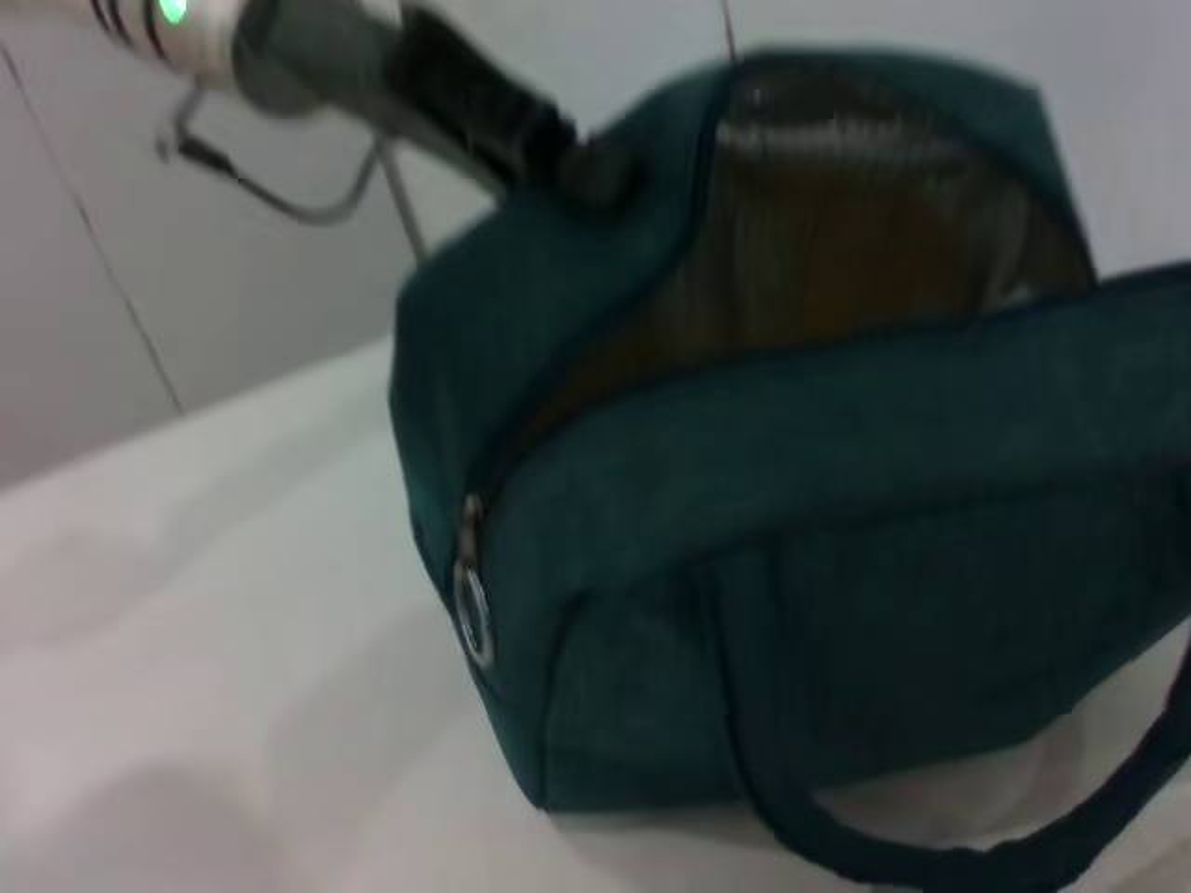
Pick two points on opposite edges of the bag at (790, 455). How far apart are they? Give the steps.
True size ≈ 21.5 cm
Opposite edges: (790, 54), (790, 847)
Size in the image = 847 - 54 = 793 px
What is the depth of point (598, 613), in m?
0.28
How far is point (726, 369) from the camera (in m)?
0.28
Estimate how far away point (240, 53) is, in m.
0.37
